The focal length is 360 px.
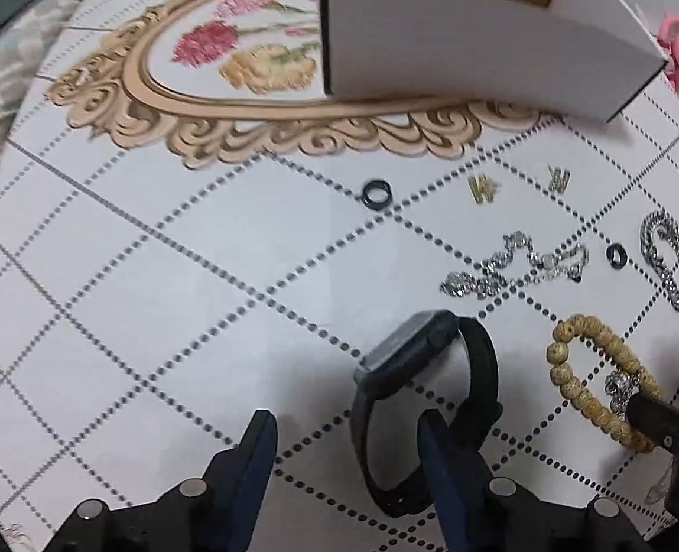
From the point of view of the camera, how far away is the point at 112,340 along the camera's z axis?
0.14 meters

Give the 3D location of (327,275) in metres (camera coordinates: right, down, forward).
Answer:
(-0.005, 0.000, 0.143)

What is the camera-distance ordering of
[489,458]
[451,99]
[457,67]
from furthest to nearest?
1. [451,99]
2. [457,67]
3. [489,458]

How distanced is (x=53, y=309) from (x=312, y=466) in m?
0.14

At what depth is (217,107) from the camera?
16.4 centimetres

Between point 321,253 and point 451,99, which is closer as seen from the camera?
point 321,253

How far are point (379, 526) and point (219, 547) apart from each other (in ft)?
0.28

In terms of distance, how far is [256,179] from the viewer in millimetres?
153

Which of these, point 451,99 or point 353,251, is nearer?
point 353,251

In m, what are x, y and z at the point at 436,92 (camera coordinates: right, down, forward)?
(0.048, -0.095, 0.164)

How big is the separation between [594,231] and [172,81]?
240mm

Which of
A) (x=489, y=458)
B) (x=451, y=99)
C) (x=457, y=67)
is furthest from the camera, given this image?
(x=451, y=99)

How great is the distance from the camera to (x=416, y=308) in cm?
13.9

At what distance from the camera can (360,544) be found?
0.379ft

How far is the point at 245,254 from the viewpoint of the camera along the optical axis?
145 mm

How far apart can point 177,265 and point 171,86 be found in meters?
0.11

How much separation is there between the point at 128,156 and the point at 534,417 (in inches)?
9.00

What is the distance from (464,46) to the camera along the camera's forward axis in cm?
13.2

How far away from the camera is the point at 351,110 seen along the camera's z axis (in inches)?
6.42

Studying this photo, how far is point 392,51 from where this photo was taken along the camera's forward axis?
0.14 metres

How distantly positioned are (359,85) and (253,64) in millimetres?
63

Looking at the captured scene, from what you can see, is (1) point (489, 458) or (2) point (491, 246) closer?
(1) point (489, 458)

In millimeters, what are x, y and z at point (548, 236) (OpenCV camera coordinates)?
(97, -21, 148)
